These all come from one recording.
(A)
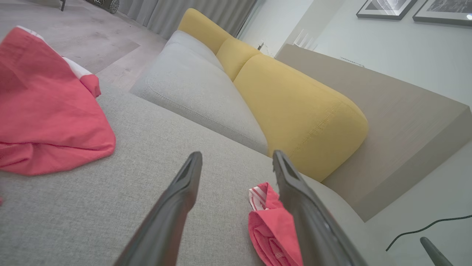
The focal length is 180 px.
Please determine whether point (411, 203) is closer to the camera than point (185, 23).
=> Yes
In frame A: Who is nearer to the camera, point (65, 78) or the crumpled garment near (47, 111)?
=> The closer one is the crumpled garment near (47, 111).
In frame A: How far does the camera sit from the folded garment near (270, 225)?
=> 0.226 m.
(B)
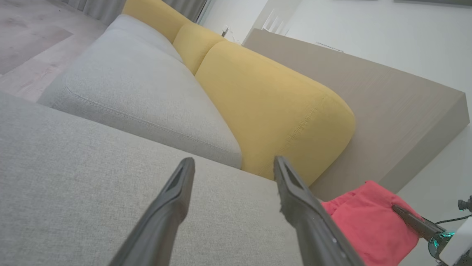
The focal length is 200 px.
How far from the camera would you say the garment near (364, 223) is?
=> Somewhere near 0.354 m.
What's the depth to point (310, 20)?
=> I'd say 1.660 m.
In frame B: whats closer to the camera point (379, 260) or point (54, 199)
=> The closer one is point (54, 199).
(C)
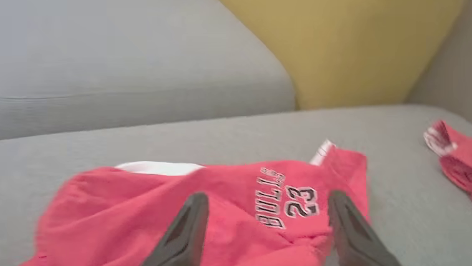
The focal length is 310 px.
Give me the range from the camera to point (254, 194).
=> The camera is 0.262 m from point (254, 194).
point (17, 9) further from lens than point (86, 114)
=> Yes
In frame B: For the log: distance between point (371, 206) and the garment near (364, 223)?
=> Around 0.041 m.
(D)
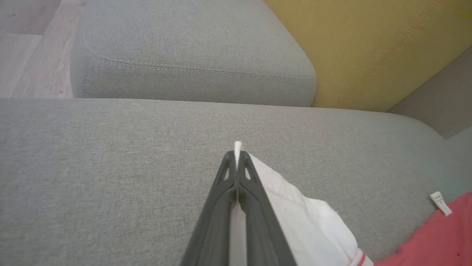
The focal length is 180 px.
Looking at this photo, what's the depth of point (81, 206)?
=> 0.125 m from the camera.
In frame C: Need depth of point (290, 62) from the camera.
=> The camera is 0.719 m from point (290, 62).
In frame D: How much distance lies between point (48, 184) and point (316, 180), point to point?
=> They're about 0.242 m apart.
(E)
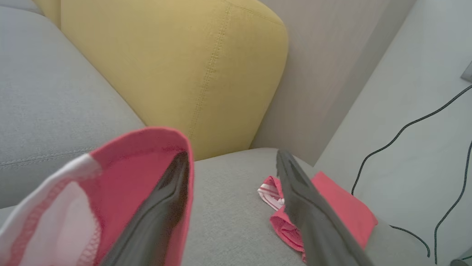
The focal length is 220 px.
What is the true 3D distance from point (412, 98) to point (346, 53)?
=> Somewhere around 0.316 m.
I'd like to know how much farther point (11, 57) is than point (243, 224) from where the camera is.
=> About 0.212 m further away.
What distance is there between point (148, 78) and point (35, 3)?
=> I get 1.448 m.
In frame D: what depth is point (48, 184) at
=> Close to 0.127 m.
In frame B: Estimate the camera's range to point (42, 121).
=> Close to 0.244 m.
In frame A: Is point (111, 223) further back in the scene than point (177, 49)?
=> No
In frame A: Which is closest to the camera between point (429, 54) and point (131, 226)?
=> The closer one is point (131, 226).
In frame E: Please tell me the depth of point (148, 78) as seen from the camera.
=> Around 0.575 m.
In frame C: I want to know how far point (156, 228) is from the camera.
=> Somewhere near 0.212 m.
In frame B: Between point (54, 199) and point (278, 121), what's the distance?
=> I get 0.620 m.
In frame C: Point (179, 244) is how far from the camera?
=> 0.079 m.
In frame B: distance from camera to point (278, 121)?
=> Point (278, 121) sits about 0.698 m away.
